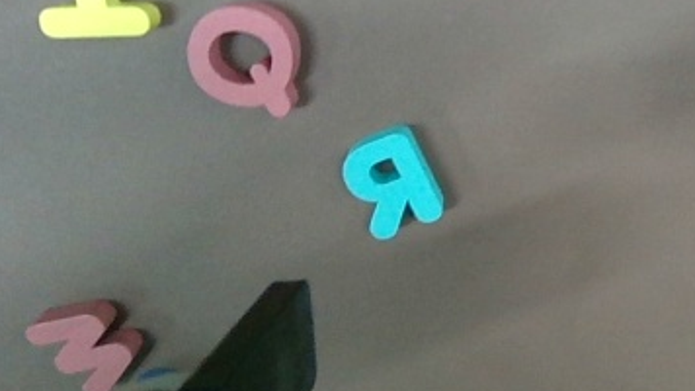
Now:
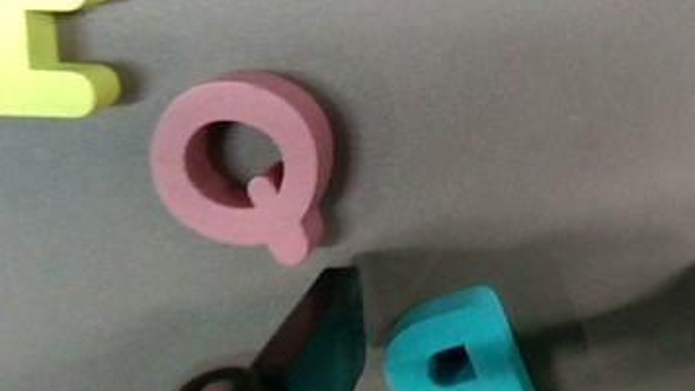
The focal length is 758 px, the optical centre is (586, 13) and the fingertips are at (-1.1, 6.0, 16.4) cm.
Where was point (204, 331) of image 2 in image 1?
[226, 167]
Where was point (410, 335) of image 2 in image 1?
[359, 153]
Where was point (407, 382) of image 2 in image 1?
[358, 183]
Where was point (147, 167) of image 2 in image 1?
[185, 63]
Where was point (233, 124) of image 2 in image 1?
[237, 32]
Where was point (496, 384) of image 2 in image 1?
[413, 181]
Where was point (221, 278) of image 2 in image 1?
[236, 131]
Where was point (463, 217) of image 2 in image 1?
[387, 82]
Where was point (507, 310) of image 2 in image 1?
[418, 136]
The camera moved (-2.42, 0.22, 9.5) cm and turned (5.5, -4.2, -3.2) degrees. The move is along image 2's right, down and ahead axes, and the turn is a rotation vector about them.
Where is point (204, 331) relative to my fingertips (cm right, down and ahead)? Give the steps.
Same point in image 1: (226, 167)
Lens distortion: small
Without the rotation = (226, 167) rotated by (-5.5, 4.2, 3.2) degrees = (275, 219)
Shift in y = 219 − 331 = -112 px
Pixels from centre = 219 − 13 = 206 px
Depth = (focal length × move down − pixels from centre × move ahead) ÷ shift = (758 × 0.22 − 206 × 9.5) ÷ (-112) = (166.76 − 1957) ÷ (-112) = -1790.24 ÷ (-112) = 16.0 cm
Right of the camera ≈ -8.2 cm
Down from the camera ≈ 6.8 cm
Offset = (right, down, depth) − fingertips = (-8.2, 6.8, 16.0) − (-1.1, 6.0, 16.4) = (-7.1, 0.8, -0.4) cm
If I closed now, would that point be between the fingertips? no
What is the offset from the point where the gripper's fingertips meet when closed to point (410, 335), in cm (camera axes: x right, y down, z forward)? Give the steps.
Same point in image 1: (359, 153)
Lens distortion: small
Without the rotation = (359, 153) rotated by (-5.5, 4.2, 3.2) degrees = (405, 215)
Shift in y = 215 − 335 = -120 px
Pixels from centre = 215 − 13 = 202 px
Depth = (focal length × move down − pixels from centre × move ahead) ÷ shift = (758 × 0.22 − 202 × 9.5) ÷ (-120) = (166.76 − 1919) ÷ (-120) = -1752.24 ÷ (-120) = 14.6 cm
Right of the camera = (x − centre x) × depth ÷ focal length = (410 − 586) × 14.6 ÷ 758 = -3.4 cm
Down from the camera = (y − centre y) × depth ÷ focal length = (335 − 13) × 14.6 ÷ 758 = 6.2 cm
Offset = (right, down, depth) − fingertips = (-3.4, 6.2, 14.6) − (-1.1, 6.0, 16.4) = (-2.3, 0.2, -1.8) cm
If I closed now, would that point be between the fingertips? maybe
